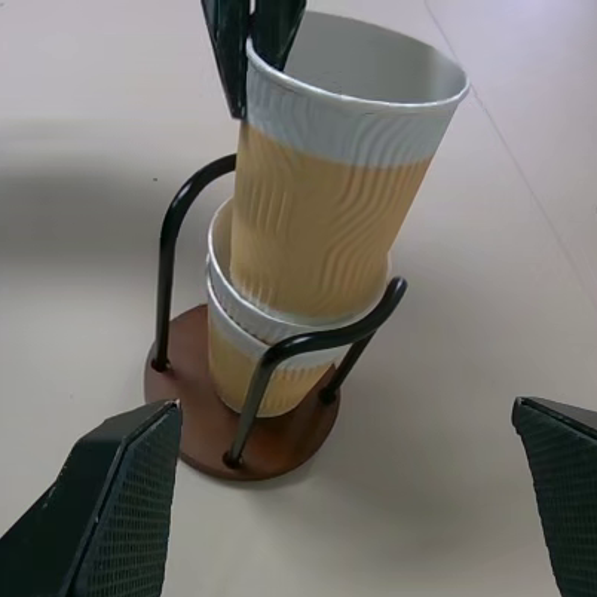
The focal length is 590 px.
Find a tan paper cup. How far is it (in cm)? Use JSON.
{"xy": [342, 132], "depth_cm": 15.4}
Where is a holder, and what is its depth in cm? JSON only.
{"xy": [220, 431], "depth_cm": 29.6}
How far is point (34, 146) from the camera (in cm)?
37.5
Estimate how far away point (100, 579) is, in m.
0.064
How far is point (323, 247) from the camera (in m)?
0.187
